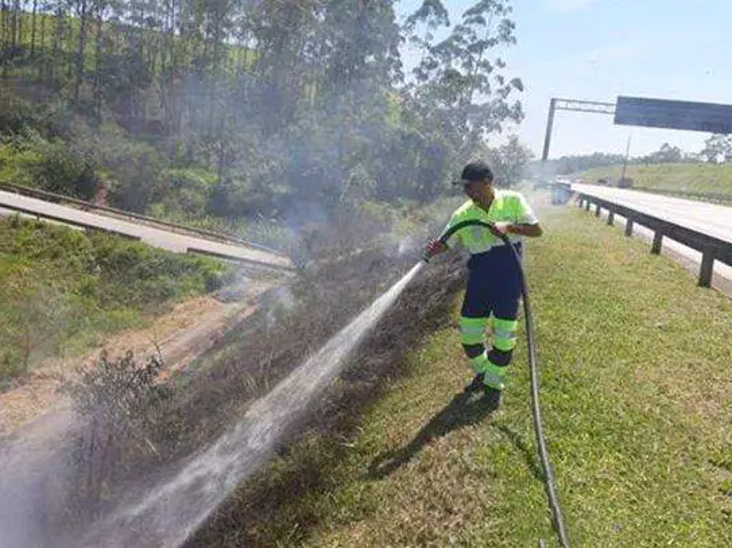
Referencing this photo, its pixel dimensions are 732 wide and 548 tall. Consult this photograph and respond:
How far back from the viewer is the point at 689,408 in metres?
5.18

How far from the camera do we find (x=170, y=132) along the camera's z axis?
48.9 metres

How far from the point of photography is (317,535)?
14.5ft

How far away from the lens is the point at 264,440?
6.39 meters

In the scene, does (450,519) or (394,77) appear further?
(394,77)

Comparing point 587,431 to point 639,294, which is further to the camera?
point 639,294

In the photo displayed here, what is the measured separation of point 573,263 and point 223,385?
17.5ft

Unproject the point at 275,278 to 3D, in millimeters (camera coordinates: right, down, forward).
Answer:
(-3199, 144, 23865)

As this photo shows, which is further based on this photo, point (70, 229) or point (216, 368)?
point (70, 229)

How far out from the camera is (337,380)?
22.7ft

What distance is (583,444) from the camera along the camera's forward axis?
15.3ft

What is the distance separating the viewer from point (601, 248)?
12.1m

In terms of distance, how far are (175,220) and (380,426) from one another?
2974cm

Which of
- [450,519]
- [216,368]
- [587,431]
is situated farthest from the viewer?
[216,368]

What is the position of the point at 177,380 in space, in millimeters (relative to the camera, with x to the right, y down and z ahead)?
(-3549, 2003, 12634)

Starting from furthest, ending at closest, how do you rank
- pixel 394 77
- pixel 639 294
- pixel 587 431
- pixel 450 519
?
1. pixel 394 77
2. pixel 639 294
3. pixel 587 431
4. pixel 450 519

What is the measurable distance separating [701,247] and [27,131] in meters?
38.4

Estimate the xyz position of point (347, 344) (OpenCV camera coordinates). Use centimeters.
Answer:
(-24, 87, 841)

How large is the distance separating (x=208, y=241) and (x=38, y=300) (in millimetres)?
9201

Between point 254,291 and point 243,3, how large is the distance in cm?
3324

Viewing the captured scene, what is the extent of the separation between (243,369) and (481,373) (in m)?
5.35

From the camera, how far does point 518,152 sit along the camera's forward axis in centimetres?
5077

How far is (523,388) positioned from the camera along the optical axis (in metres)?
5.44
